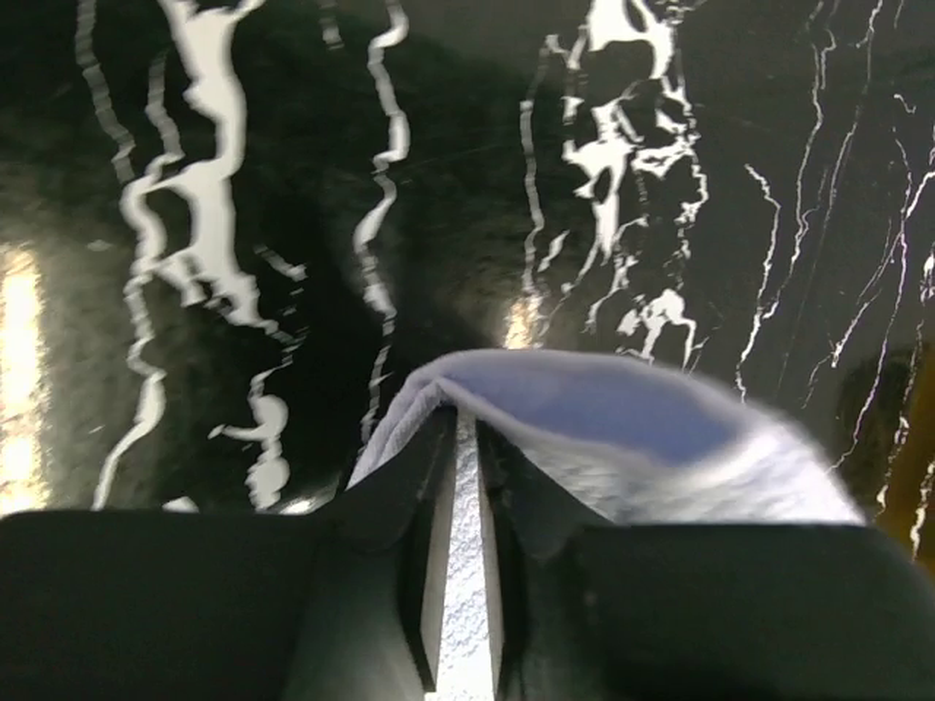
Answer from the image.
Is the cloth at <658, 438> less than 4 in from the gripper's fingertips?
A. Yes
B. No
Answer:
A
